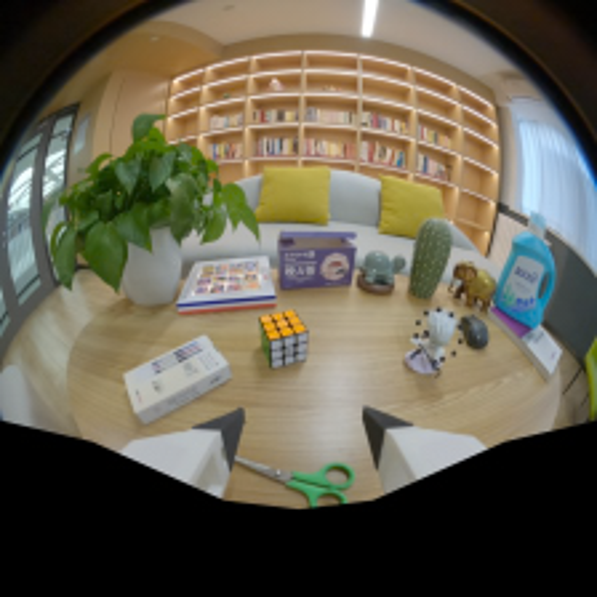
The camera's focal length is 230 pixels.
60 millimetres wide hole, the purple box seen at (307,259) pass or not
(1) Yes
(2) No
2
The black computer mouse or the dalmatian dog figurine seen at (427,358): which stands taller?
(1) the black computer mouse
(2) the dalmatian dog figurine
2
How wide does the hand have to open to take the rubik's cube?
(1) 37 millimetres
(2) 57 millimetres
2
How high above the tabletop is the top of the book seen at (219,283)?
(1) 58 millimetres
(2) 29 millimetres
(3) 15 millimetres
2
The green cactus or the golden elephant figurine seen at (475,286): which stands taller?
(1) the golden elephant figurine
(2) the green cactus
2
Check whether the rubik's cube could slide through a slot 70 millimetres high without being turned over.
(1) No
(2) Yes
2
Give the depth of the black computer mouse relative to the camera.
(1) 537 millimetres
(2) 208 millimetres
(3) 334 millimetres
3
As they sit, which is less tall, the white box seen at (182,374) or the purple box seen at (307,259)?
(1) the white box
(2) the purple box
1
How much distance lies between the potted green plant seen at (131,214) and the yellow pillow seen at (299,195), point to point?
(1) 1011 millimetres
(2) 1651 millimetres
1
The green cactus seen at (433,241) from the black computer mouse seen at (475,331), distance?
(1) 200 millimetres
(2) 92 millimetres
1
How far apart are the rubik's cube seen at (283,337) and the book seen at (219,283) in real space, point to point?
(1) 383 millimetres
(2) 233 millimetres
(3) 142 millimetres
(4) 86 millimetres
2
